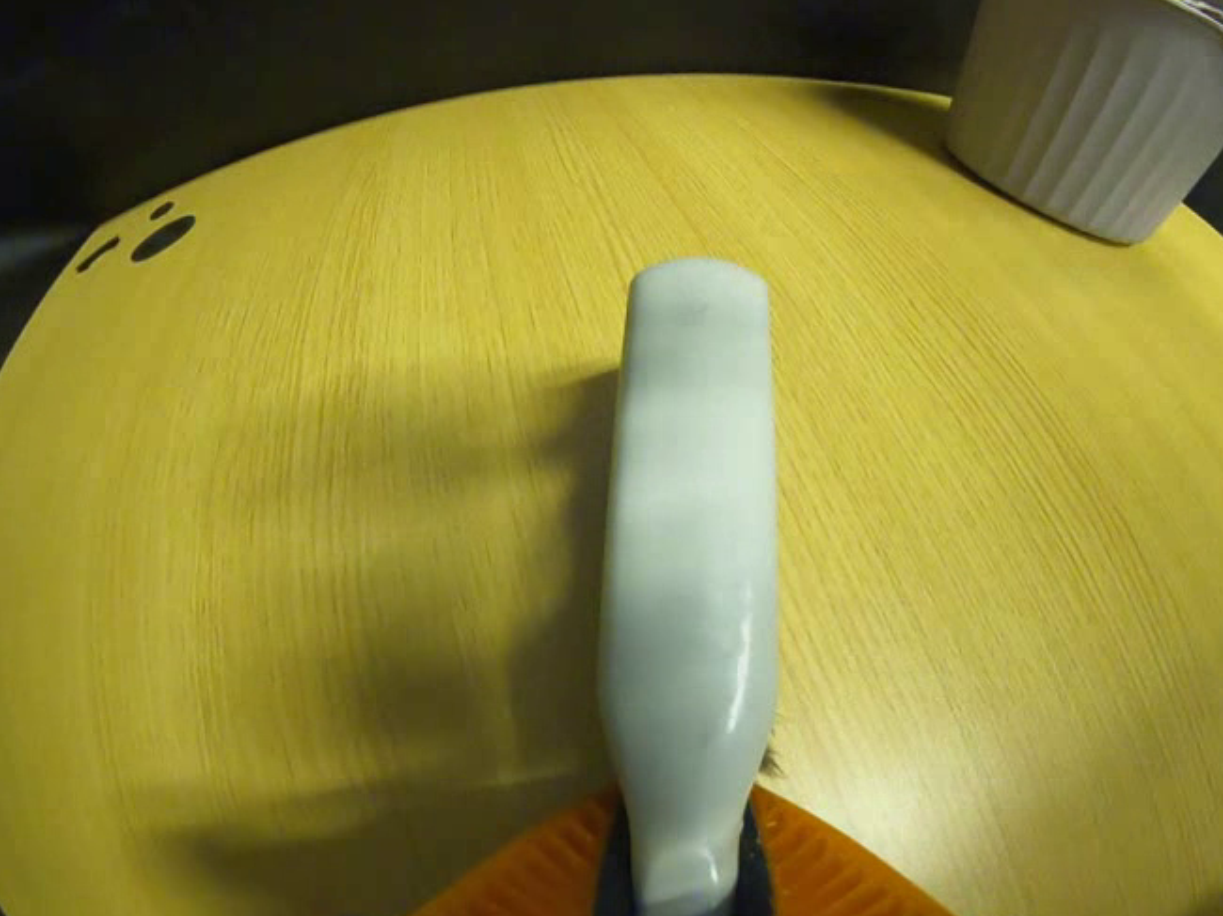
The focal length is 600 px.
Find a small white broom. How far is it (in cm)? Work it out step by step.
Pixel: (689, 561)
Opposite edges: (607, 726), (771, 731)
Size in pixels = √((771 − 607)² + (731 − 726)²) = 164 px
Real size ≈ 3.1 cm
Distance from the camera = focal length × real size ÷ size in pixels = 600 × 3.1 ÷ 164 = 11.3 cm
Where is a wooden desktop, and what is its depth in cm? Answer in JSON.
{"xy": [264, 561], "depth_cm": 16.0}
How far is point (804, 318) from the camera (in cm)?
20.5
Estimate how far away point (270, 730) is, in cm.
13.9
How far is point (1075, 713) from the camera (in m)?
0.149
